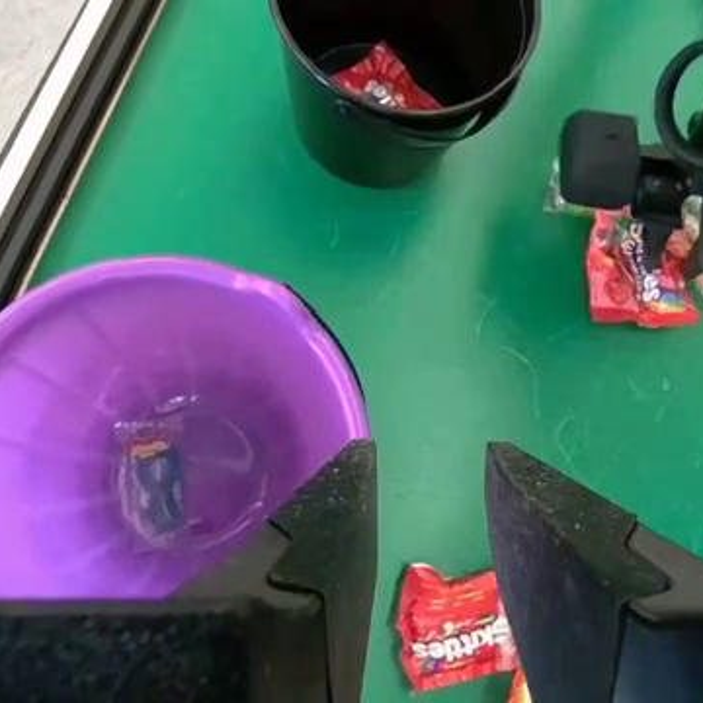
Which way is the purple cup at (40,391), left or right of the gripper jaws?
Answer:
It's left for the purple cup at (40,391).
Going 3 inches along the direction the fingers point: short of the purple cup at (40,391) still? Reply YES or NO.
Answer:
YES.
